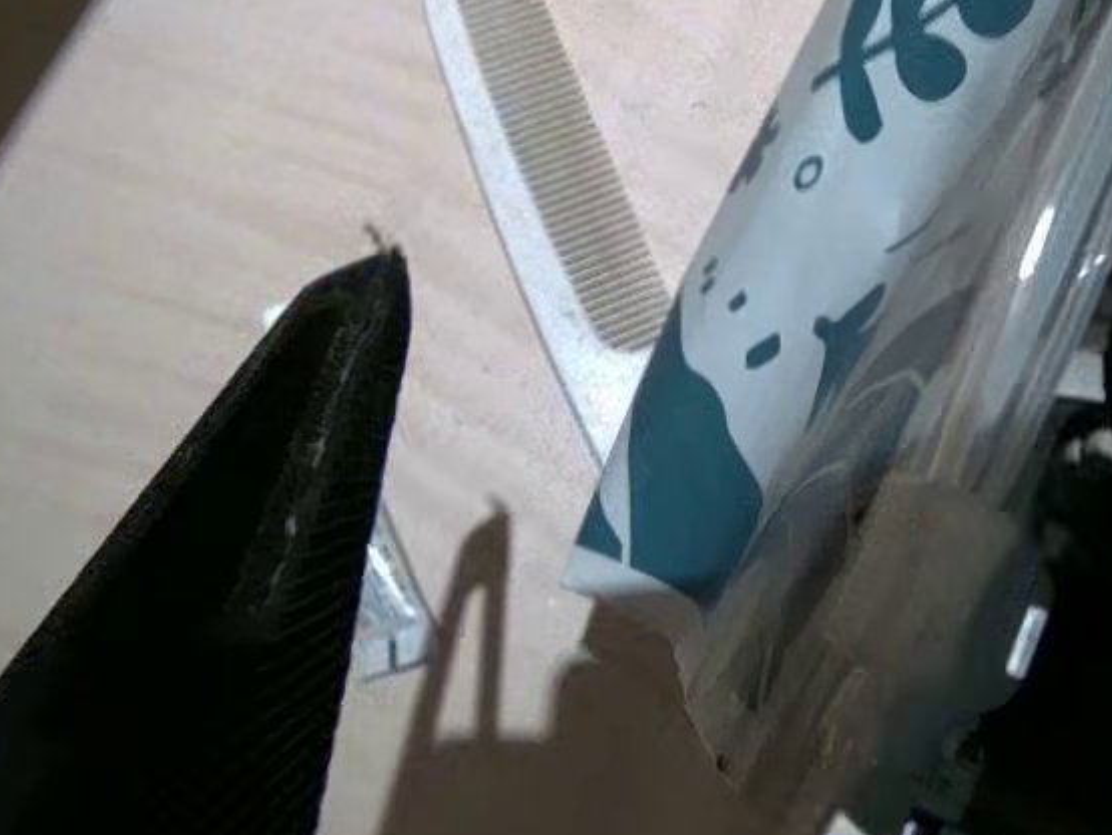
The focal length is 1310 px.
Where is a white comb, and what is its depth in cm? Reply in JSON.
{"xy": [544, 157], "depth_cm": 26.9}
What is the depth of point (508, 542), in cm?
25.2
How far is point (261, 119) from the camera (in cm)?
27.1
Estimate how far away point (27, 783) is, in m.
0.074
